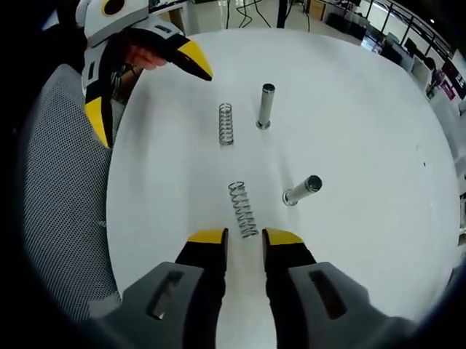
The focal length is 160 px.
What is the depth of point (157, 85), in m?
0.233
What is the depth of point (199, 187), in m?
0.153
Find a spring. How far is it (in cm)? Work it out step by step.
Pixel: (243, 209)
Endpoints: (235, 181), (250, 236)
Apparent size = sqrt((250 - 235)^2 + (236 - 181)^2) = 57 px
Real size: about 5.6 cm
Distance = focal length * real size / apparent size = 160 * 5.6 / 57 = 15.7 cm
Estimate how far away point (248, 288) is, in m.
0.111
